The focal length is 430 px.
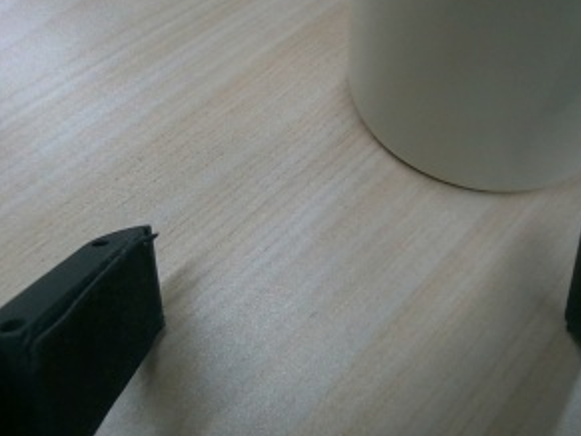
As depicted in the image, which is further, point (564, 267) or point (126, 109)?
point (126, 109)

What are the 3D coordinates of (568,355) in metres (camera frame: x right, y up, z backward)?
(0.062, -0.031, -0.091)

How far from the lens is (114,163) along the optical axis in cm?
12.2

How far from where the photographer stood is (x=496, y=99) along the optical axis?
82 mm

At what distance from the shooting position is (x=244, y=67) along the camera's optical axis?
0.135 m

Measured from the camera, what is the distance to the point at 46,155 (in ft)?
0.408

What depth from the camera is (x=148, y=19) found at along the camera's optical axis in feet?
0.483

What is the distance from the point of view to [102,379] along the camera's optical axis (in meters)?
0.071

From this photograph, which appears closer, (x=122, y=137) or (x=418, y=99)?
(x=418, y=99)

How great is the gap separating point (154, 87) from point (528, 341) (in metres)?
0.122

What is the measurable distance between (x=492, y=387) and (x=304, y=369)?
0.041 metres

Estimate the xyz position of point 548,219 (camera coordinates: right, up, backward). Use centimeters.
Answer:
(6.6, 0.0, -10.6)

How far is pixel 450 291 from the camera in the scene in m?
0.100

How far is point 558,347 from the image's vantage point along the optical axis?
0.303 feet

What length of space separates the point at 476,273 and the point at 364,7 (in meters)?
0.067

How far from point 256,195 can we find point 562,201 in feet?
0.263

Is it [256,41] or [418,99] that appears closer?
[418,99]
